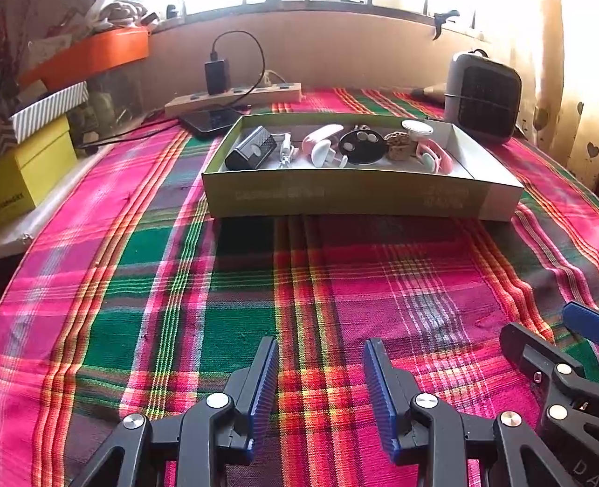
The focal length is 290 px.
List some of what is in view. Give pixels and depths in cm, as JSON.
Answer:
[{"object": "plaid cloth", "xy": [321, 283], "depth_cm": 15.3}]

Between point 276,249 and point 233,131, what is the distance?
0.468 feet

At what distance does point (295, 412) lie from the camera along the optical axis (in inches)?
4.01

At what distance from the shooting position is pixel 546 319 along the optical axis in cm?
12.3

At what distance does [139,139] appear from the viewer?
1.221ft

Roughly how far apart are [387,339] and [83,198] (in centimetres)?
33.1

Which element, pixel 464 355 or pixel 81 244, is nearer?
pixel 464 355

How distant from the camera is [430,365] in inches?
4.49

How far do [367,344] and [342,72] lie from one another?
64.6cm

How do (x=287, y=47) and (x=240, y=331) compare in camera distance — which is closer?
(x=240, y=331)

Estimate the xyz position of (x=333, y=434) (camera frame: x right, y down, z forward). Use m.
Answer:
(0.012, 0.074, 0.093)

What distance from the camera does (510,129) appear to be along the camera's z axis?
12.48 inches

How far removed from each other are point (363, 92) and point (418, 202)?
0.477m

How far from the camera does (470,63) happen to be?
28.3cm

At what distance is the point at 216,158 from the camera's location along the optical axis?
205mm

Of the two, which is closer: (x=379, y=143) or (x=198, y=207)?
(x=198, y=207)

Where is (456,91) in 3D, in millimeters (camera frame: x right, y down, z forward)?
(210, -219, 317)

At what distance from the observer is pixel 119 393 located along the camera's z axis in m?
0.104
